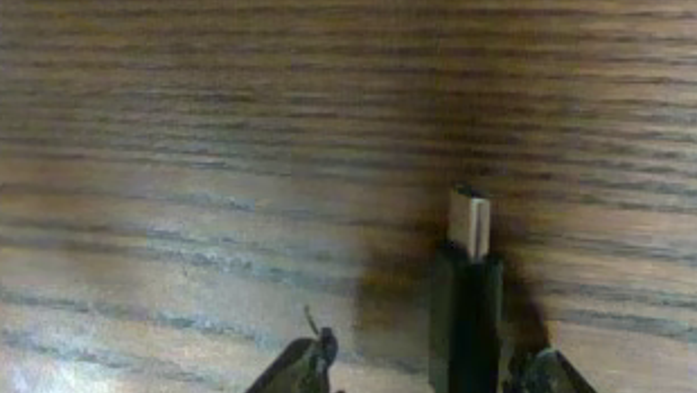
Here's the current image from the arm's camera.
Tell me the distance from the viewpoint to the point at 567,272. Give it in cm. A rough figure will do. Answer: 9cm
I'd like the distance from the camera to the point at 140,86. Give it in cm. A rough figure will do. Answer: 10cm
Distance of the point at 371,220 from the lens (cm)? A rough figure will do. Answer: 10cm
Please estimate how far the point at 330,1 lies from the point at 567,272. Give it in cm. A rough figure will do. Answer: 4cm
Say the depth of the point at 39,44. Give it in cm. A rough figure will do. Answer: 10cm
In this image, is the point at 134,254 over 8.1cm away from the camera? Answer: yes
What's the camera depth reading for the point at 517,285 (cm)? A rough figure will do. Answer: 9cm
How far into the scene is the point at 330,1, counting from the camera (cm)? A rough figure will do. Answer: 9cm
